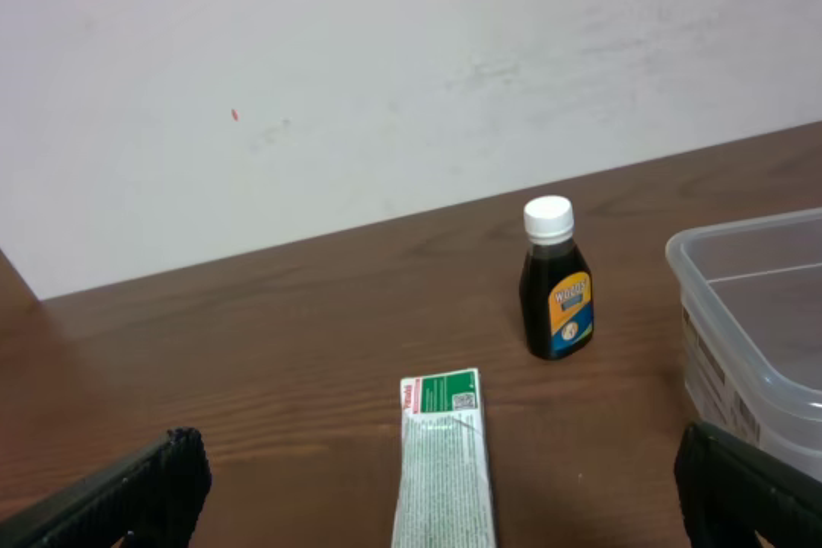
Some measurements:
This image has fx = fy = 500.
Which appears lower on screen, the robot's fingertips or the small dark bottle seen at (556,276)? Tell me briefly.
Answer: In the shot, the robot's fingertips appear lower than the small dark bottle seen at (556,276).
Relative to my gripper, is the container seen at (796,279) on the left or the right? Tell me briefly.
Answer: Confirmed: right.
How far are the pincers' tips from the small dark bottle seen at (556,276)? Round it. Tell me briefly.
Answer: Roughly 24 cm.
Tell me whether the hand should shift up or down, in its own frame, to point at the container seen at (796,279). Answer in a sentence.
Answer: To aim directly at the container seen at (796,279), the end effector must shift, in its own frame, down.
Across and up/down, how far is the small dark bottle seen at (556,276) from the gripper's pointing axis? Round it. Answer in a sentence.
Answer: The gripper should go 8 cm right and 7 cm down.
